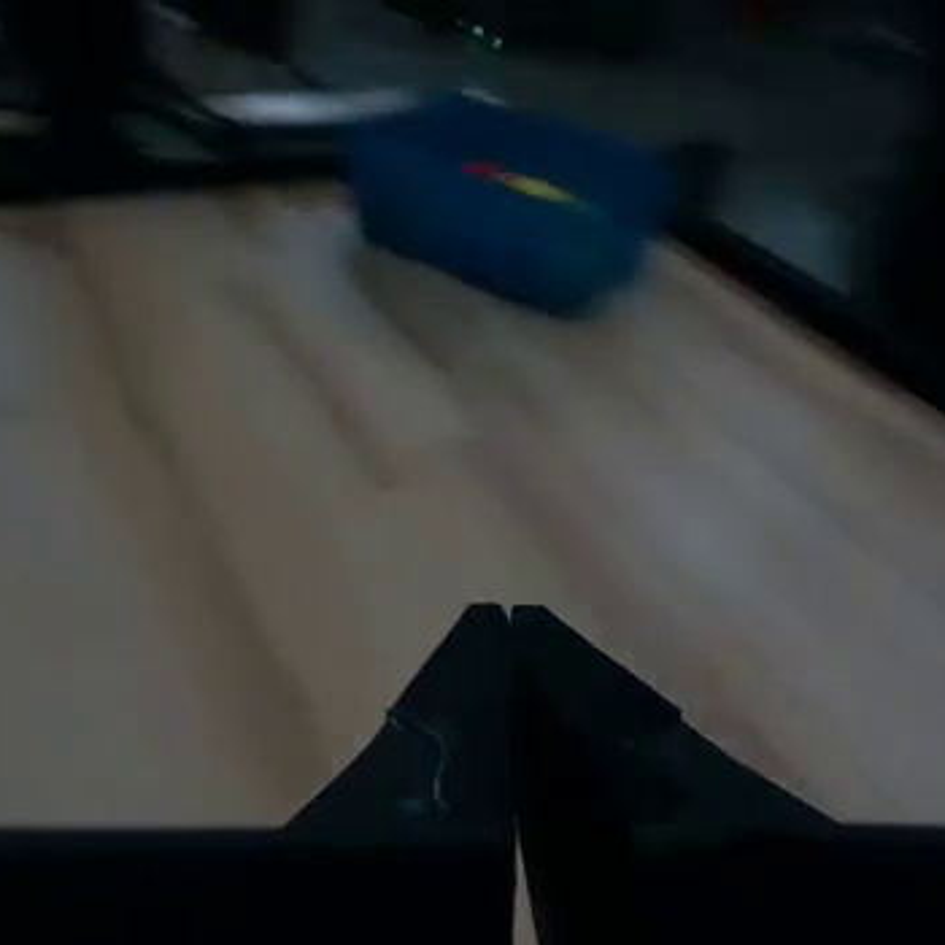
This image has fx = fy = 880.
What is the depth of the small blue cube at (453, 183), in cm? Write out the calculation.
Real size ≈ 18.5 cm
Edges: (348, 148), (643, 246)
Size in the image = √((643 − 348)² + (246 − 148)²) = 311 px
Depth = focal length × real size ÷ size in the image = 880 × 18.5 ÷ 311 = 52.3 cm
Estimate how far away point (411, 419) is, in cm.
41.3
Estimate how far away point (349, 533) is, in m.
0.348
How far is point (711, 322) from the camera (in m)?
0.526
